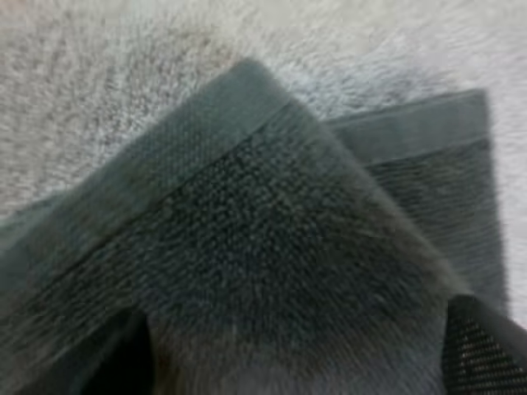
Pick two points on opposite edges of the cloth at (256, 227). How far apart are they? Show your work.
Actual span: about 11.8 cm
Endpoints: (11, 227), (432, 227)
Apparent span = 432 - 11 = 421 px
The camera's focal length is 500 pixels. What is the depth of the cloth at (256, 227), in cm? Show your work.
Distance = focal length * actual span / apparent span = 500 * 11.8 / 421 = 14.0 cm
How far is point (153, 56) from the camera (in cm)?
15.4
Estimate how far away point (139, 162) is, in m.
0.121
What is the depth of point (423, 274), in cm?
13.3
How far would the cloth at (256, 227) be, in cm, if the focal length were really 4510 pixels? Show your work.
Distance = focal length * actual span / apparent span = 4510 * 11.8 / 421 = 126.4 cm
